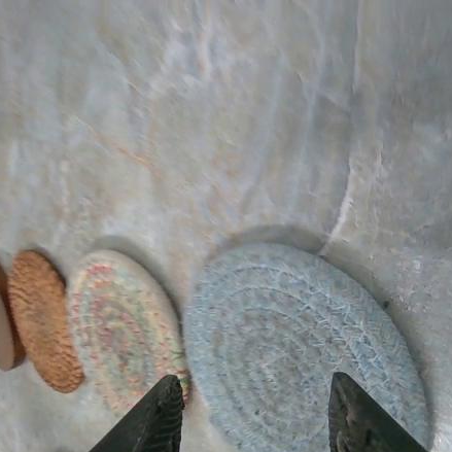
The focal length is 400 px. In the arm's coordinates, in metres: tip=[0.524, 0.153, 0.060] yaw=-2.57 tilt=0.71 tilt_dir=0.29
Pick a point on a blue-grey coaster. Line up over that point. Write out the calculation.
Blue-grey coaster: pixel (305, 360)
Where the gripper would land: (343, 328)
Offset right in the image ≈ -0.014 m
Offset up in the image ≈ -0.016 m
Image right, in the arm's axes = (cos(yaw), sin(yaw)) = (cos(-2.57), sin(-2.57)) = (-0.841, -0.541)
Image up, in the arm's axes = (-sin(yaw), cos(yaw)) = (0.541, -0.841)
Move = offset right × image right + offset up × image up = -0.014 × (-0.841, -0.541) + (-0.016) × (0.541, -0.841) = (0.003, 0.021) m
New position = tip + move = (0.524, 0.153) + (0.003, 0.021) = (0.527, 0.174) m
Length of the move = √(0.003² + 0.021²) = 0.021 m
Already lined up (within 0.02 m)? 0.021 ≥ 0.02, so no
